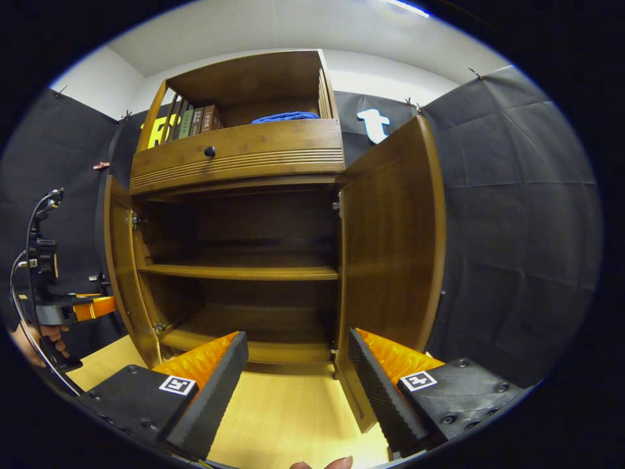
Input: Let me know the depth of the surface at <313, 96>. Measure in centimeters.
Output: 73.6
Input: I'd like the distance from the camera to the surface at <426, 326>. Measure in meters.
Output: 0.140
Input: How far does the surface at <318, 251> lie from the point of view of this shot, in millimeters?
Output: 755
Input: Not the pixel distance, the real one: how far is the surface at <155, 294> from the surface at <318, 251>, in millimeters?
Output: 586
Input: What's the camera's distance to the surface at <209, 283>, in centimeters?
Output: 79.9
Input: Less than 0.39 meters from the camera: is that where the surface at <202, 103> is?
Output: no
